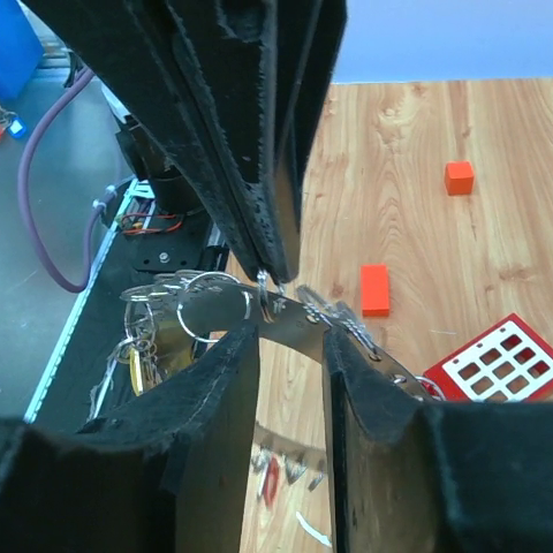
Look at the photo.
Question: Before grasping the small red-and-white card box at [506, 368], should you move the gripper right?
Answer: Yes.

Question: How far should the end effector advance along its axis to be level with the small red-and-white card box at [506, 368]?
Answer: It's 106 millimetres.

